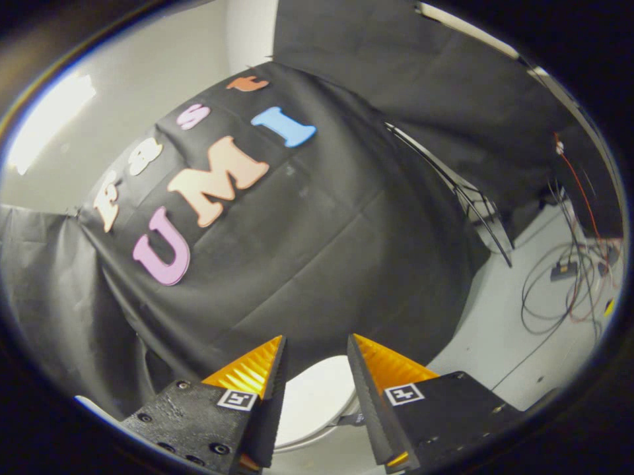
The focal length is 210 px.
Question: How far is the point at x=382, y=326 located from the black cloth wall at x=300, y=244?
A: 64 cm B: 42 cm
Answer: B: 42 cm

Question: Does the point at x=192, y=119 lie farther from the camera than the point at x=234, y=302?
A: No B: Yes
Answer: B: Yes

Question: The point at x=452, y=256 to the point at x=220, y=140, how far?
A: 49 cm B: 72 cm C: 107 cm
Answer: C: 107 cm

Question: Distance from the point at x=192, y=119 to the point at x=234, y=302?
A: 422 cm B: 209 cm C: 854 cm D: 103 cm
Answer: D: 103 cm

Question: What distance separates the point at x=448, y=310 from the point at x=273, y=214?
A: 76 cm B: 121 cm
Answer: A: 76 cm

